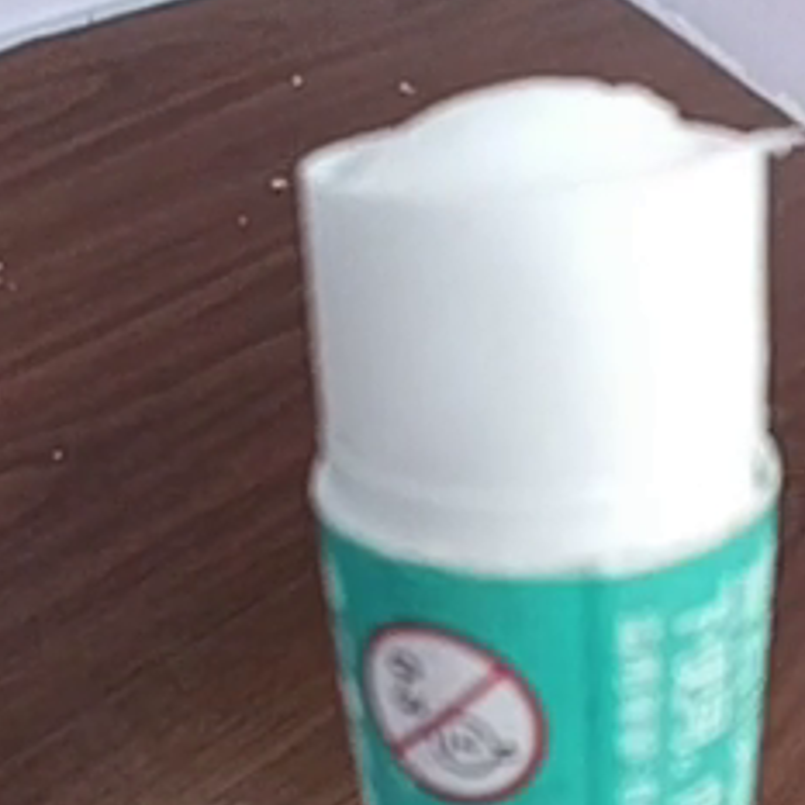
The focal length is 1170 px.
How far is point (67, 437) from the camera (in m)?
0.395
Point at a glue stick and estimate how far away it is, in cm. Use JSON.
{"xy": [547, 471], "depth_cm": 4.7}
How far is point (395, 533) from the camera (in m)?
0.049
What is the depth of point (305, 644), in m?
0.376
